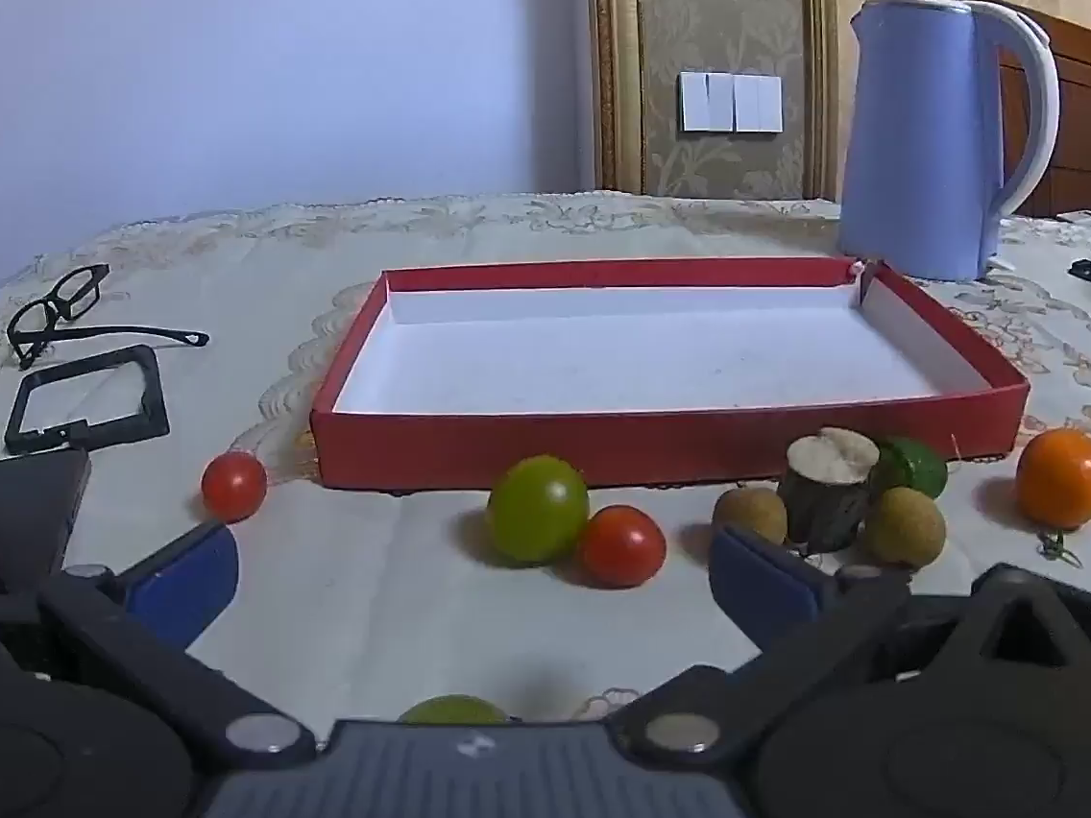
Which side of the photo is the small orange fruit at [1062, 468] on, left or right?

right

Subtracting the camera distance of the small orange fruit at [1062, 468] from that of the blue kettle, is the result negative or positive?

positive

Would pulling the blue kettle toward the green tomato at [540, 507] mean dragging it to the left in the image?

yes

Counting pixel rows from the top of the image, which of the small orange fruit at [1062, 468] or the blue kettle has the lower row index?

the blue kettle

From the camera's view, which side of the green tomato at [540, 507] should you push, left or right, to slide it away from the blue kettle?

right

